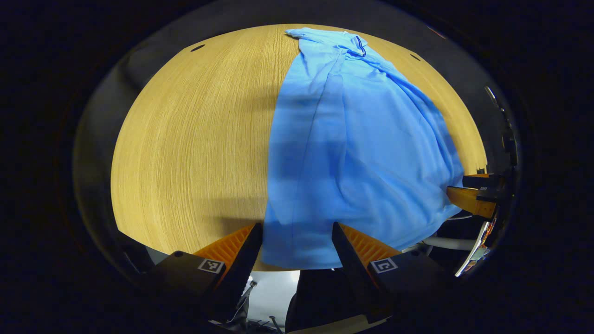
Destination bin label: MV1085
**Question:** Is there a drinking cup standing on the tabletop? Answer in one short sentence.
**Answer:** No, there is no cup on the tabletop.

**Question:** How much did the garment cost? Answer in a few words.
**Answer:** Can't tell from the photo.

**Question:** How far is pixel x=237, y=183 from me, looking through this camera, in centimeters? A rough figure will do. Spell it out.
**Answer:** Fifteen centimetres

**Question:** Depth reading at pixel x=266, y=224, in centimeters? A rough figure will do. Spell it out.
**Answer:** Fifteen centimetres

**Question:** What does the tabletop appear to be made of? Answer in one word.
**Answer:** Wood

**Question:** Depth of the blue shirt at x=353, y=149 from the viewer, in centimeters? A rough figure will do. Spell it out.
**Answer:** Sixteen centimetres

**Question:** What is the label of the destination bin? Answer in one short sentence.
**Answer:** The destination bin label is MV1085.

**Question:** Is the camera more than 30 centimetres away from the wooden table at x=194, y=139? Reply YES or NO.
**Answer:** NO

